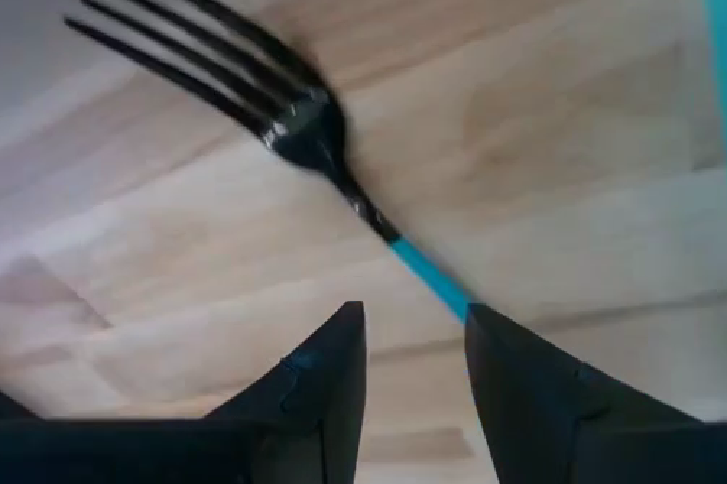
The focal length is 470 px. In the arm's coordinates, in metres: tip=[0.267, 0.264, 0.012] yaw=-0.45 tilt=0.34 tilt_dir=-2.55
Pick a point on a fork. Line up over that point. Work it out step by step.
Fork: pixel (269, 91)
Going straight down, the gripper lands at: (424, 276)
Gap right in the image ≈ -0.035 m
Gap up in the image ≈ 0.049 m
Image right, in the arm's axes = (cos(yaw), sin(yaw)) = (cos(-0.45), sin(-0.45)) = (0.900, -0.435)
Image up, in the arm's axes = (-sin(yaw), cos(yaw)) = (0.435, 0.900)
Move = gap right × image right + gap up × image up = -0.035 × (0.900, -0.435) + 0.049 × (0.435, 0.900) = (-0.010, 0.059) m
New position = tip + move = (0.267, 0.264) + (-0.010, 0.059) = (0.257, 0.323) m
Length of the move = √((-0.010)² + 0.059²) = 0.060 m
Lined up already (within 0.02 m)? 0.060 ≥ 0.02, so no
